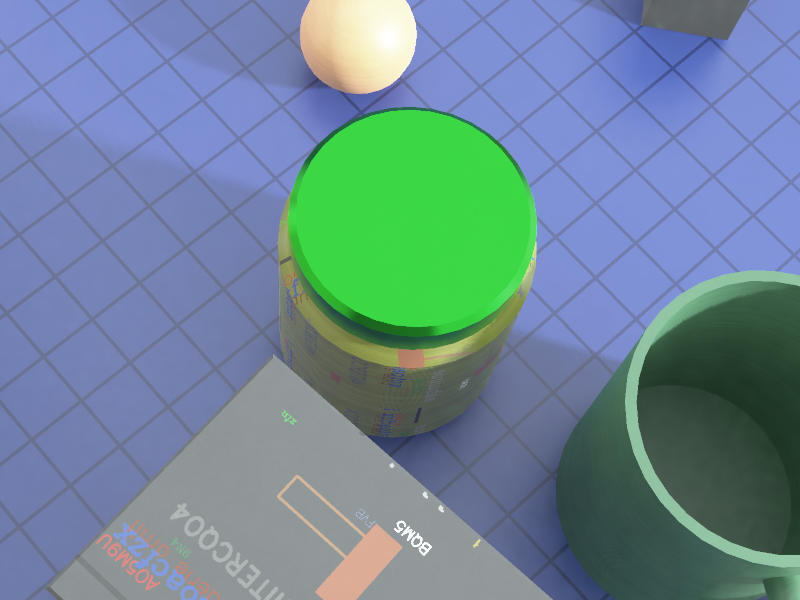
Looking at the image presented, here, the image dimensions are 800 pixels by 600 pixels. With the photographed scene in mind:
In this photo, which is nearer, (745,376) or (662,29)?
(745,376)

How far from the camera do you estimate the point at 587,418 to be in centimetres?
42.6

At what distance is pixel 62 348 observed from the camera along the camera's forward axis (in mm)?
465

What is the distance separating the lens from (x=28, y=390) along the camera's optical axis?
459 mm

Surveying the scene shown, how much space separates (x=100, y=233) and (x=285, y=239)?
0.360 feet

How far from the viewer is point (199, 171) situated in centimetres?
48.9

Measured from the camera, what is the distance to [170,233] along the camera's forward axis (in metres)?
0.481

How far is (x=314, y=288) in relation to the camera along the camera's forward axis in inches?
14.67

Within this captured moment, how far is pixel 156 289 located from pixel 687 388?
0.178m

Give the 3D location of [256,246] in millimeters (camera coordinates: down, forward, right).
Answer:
(-18, 482, -48)

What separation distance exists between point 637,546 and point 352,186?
12.6cm

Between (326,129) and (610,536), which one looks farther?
(326,129)

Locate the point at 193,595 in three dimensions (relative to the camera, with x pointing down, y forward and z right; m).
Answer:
(0.057, 0.276, -0.040)

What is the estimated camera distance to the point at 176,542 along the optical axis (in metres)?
0.279

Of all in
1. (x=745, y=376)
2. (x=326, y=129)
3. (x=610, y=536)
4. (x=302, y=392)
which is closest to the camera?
(x=302, y=392)

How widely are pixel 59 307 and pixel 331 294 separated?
13.6 centimetres

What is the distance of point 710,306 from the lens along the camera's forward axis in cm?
39.5

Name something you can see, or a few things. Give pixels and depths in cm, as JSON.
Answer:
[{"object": "jar", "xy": [403, 267], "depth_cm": 37.4}]
